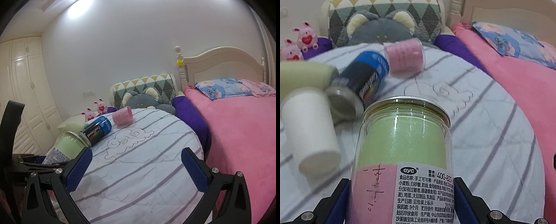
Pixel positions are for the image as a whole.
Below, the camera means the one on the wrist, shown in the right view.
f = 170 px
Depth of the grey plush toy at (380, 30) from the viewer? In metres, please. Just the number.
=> 0.808
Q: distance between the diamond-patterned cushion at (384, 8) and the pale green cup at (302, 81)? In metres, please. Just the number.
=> 0.859
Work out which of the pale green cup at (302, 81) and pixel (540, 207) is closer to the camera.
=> pixel (540, 207)
